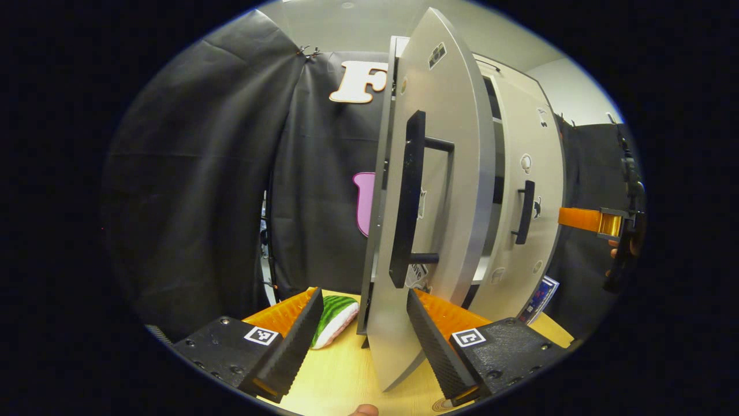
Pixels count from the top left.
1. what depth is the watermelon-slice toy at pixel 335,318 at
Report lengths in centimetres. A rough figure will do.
45 centimetres
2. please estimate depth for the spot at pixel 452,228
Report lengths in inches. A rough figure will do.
5 inches
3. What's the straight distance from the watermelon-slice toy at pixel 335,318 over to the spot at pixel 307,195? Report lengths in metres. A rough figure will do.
0.49 metres
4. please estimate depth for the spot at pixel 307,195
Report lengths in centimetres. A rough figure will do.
66 centimetres
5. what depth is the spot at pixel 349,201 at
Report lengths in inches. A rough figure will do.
26 inches
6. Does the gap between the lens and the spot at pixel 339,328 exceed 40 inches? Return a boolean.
False
